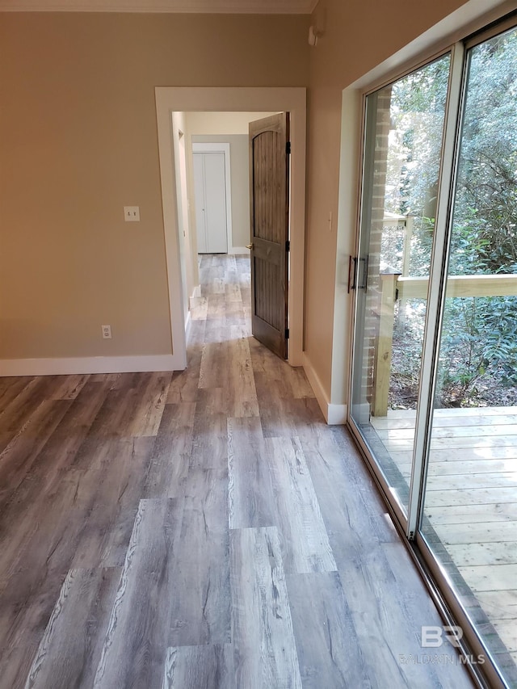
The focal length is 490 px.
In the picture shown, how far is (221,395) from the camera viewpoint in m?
3.57

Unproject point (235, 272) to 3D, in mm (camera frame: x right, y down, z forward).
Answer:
(-387, -1209, 8242)

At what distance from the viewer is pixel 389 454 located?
2.48 m

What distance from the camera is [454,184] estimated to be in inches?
65.4

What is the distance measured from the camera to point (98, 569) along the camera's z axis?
1.99 metres

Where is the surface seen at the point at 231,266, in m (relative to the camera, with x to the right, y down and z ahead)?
(-0.49, -1.42, 8.87)

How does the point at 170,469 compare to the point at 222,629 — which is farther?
the point at 170,469

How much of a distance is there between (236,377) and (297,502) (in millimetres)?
1637

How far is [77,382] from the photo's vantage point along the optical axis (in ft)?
12.6

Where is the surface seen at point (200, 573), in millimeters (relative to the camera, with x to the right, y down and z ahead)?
(-231, 914, 1960)

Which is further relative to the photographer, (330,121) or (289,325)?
(289,325)

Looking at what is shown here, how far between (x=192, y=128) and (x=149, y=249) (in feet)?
12.2

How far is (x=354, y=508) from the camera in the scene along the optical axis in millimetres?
2322

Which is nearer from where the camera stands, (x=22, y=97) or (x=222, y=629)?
(x=222, y=629)

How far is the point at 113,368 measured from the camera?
402 cm

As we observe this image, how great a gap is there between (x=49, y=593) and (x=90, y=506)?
20.7 inches

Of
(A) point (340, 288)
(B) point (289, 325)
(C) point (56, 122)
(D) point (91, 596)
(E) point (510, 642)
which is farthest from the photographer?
(B) point (289, 325)

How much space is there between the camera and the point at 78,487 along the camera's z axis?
2523 mm

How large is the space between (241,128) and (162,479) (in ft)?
22.9

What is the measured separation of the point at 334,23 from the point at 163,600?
117 inches

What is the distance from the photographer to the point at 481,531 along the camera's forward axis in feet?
5.56

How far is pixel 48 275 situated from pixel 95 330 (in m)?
0.55

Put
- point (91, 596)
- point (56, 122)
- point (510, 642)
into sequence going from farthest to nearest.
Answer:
point (56, 122) → point (91, 596) → point (510, 642)
